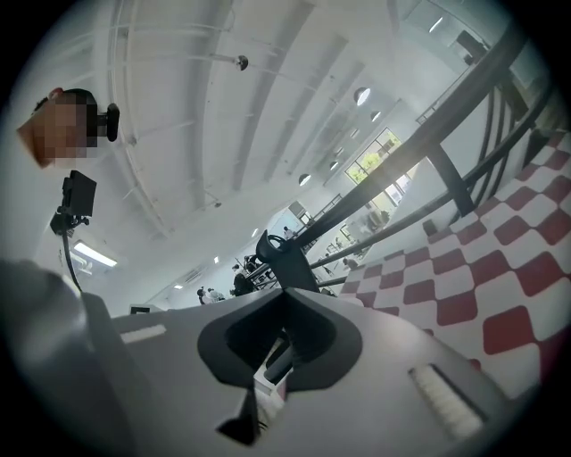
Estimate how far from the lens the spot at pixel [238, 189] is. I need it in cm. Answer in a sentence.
The distance between the lens and the spot at pixel [238, 189] is 472 cm.
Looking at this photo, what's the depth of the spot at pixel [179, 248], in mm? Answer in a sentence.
The spot at pixel [179, 248] has a depth from the camera of 3866 mm.
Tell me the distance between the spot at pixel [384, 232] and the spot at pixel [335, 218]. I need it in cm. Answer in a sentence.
distance from the spot at pixel [384, 232] to the spot at pixel [335, 218] is roughly 24 cm
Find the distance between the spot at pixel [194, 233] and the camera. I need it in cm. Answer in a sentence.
Along the camera's viewing axis, the spot at pixel [194, 233] is 405 cm out.
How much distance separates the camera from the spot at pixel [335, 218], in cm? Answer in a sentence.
The range from the camera to the spot at pixel [335, 218] is 64 cm.
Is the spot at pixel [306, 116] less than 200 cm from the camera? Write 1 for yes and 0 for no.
0
